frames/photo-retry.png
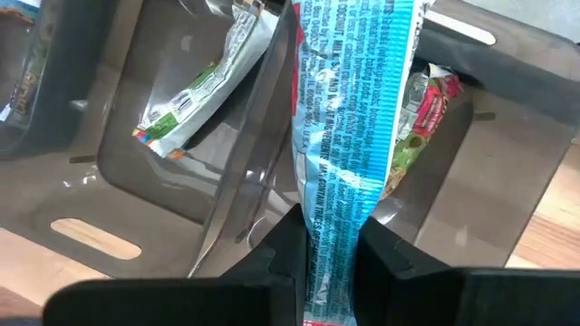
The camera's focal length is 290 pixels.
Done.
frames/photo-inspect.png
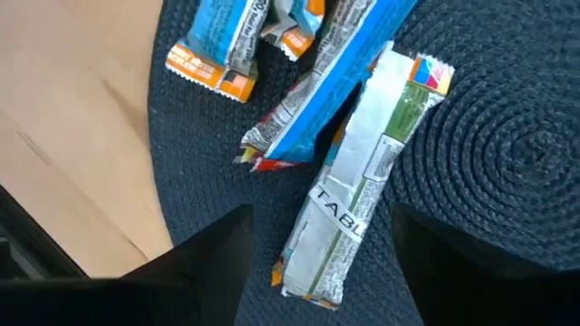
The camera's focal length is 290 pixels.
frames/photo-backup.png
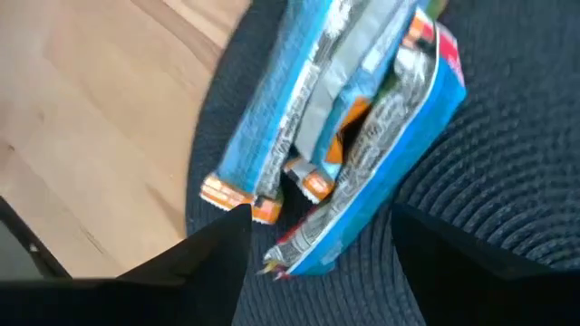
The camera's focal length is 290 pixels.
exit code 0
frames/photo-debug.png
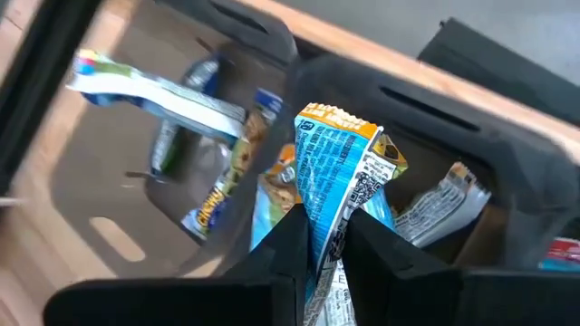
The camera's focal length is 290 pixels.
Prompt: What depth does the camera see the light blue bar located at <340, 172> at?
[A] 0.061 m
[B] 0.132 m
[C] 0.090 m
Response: [C] 0.090 m

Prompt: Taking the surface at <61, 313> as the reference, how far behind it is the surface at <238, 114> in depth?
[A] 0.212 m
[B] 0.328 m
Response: [A] 0.212 m

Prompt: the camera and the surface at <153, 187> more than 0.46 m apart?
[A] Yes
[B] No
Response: [B] No

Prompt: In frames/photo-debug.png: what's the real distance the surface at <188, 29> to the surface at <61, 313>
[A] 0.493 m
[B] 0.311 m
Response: [B] 0.311 m

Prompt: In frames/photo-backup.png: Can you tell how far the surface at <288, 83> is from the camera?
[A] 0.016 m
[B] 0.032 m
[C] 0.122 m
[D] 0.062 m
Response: [C] 0.122 m

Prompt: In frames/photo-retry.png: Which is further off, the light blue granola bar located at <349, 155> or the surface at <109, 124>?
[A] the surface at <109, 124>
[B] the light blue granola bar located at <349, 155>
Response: [A] the surface at <109, 124>

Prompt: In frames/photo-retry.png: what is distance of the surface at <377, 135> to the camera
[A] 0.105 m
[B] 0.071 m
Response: [B] 0.071 m

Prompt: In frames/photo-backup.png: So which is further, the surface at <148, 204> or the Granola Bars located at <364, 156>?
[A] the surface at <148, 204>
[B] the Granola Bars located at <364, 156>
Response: [A] the surface at <148, 204>

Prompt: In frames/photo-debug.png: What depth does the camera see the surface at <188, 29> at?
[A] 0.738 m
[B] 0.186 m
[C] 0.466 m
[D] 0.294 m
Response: [D] 0.294 m

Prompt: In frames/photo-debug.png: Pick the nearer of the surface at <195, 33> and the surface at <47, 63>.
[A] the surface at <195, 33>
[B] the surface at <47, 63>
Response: [A] the surface at <195, 33>

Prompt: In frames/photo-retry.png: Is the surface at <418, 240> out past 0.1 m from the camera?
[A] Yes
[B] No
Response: [A] Yes

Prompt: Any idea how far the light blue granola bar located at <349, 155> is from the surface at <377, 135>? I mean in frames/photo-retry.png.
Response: 0.008 m

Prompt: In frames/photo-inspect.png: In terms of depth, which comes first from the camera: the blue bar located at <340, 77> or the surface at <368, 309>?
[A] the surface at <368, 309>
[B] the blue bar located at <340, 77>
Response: [B] the blue bar located at <340, 77>

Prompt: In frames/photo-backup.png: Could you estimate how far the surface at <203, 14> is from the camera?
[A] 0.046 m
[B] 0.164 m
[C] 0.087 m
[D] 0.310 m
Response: [B] 0.164 m

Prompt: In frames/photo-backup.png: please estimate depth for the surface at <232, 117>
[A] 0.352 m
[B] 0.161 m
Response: [B] 0.161 m

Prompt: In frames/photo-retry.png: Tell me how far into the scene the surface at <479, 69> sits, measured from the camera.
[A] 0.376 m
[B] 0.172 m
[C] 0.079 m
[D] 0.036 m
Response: [B] 0.172 m

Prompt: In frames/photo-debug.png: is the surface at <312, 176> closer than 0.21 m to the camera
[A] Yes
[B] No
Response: [A] Yes

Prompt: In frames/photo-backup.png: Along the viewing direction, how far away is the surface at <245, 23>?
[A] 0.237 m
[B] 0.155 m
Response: [B] 0.155 m

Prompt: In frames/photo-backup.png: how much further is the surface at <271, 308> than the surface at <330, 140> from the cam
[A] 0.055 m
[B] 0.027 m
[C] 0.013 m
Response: [A] 0.055 m

